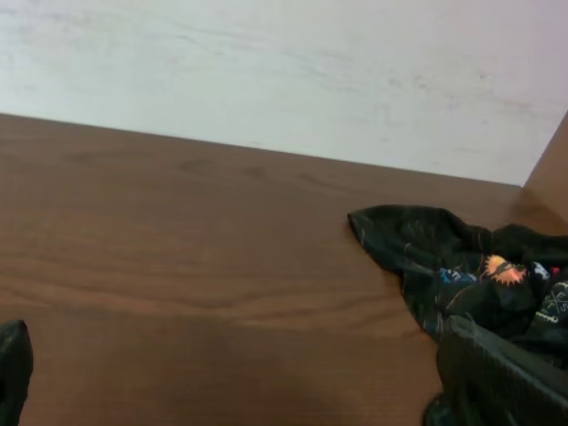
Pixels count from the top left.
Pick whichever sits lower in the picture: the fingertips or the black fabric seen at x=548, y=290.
In the picture, the fingertips appear lower than the black fabric seen at x=548, y=290.

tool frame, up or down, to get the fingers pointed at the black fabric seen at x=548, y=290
It's down.

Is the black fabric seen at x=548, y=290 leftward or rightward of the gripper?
Right, judging by the image.

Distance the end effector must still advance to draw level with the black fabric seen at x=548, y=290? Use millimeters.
Looks like 238 millimeters.

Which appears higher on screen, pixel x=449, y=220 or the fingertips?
Pixel x=449, y=220 is higher in the picture.

